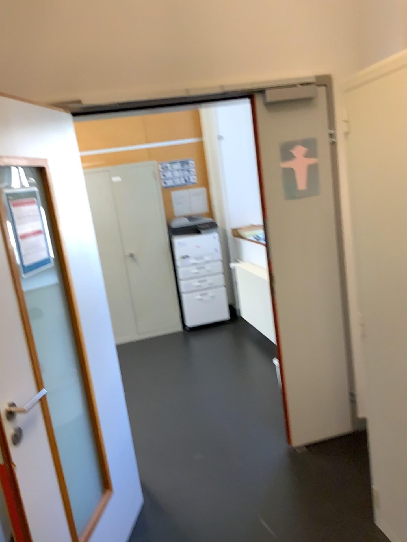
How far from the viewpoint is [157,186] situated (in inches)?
191

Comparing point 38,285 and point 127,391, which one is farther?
point 127,391

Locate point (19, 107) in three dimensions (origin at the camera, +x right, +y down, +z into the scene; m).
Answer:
(-0.67, -0.57, 1.65)

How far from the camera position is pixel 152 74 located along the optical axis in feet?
7.11

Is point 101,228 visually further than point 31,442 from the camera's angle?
Yes

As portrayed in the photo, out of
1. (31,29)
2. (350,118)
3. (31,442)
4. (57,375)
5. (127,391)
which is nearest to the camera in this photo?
(31,442)

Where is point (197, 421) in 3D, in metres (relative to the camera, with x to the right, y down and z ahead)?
(-0.04, 1.05, 3.04)

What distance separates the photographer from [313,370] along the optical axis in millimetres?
2666

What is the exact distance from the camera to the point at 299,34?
2322 millimetres

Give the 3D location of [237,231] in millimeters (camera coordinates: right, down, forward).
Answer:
(373, -367, 4840)

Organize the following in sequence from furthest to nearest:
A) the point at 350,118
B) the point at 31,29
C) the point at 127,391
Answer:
the point at 127,391, the point at 31,29, the point at 350,118

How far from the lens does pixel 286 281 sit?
2502 millimetres

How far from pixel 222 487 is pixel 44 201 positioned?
1.69m

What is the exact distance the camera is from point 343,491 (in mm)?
2221

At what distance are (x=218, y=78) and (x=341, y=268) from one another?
1.25m

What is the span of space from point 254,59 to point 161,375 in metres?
2.59

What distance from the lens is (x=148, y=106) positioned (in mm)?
2166

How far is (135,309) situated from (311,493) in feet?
10.0

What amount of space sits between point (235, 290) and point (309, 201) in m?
2.28

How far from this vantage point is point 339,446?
2.61 metres

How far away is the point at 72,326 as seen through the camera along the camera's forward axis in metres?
1.91

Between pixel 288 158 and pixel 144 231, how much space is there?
2.71 metres
